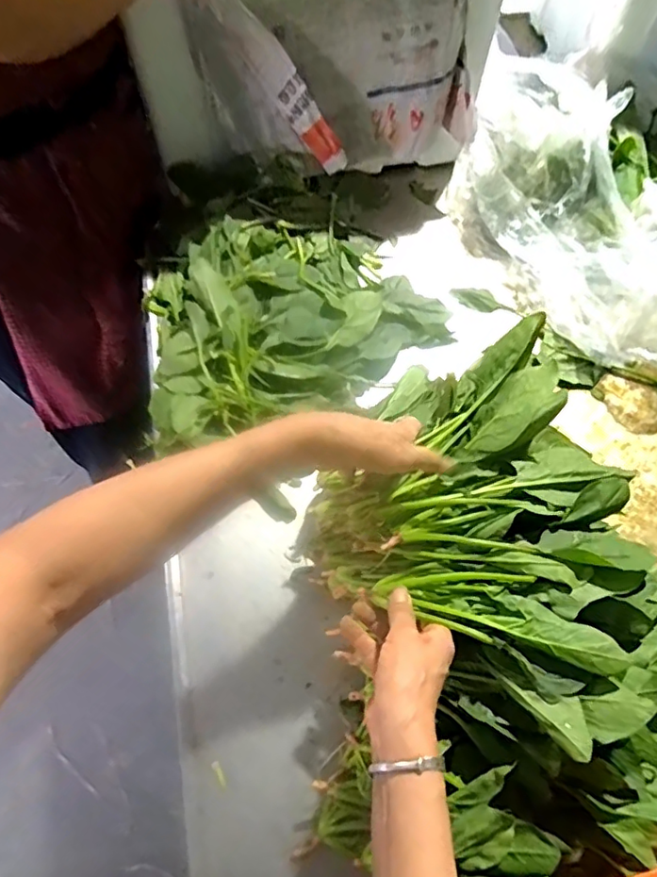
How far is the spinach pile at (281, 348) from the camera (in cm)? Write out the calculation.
Edges: (156, 334), (451, 334)
Real size: about 35.9 cm
Size in the image = 451 - 156 = 295 px
Focal length: about 570 px
Distance from the camera = focal length * real size / size in the image = 570 * 35.9 / 295 = 69.4 cm
